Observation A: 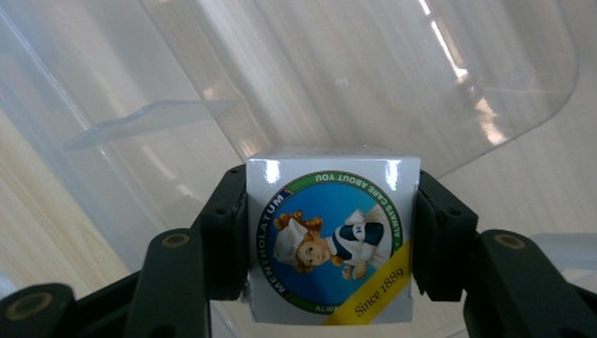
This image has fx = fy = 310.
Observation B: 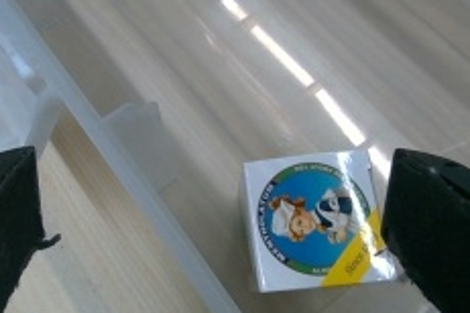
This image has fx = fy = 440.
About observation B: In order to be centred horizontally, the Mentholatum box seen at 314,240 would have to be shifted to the left.
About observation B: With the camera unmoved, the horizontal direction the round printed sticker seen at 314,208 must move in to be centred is left.
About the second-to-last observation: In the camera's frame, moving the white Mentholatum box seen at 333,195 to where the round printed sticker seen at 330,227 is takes 0.1 centimeters to the left, 0.9 centimeters down and 0.1 centimeters forward.
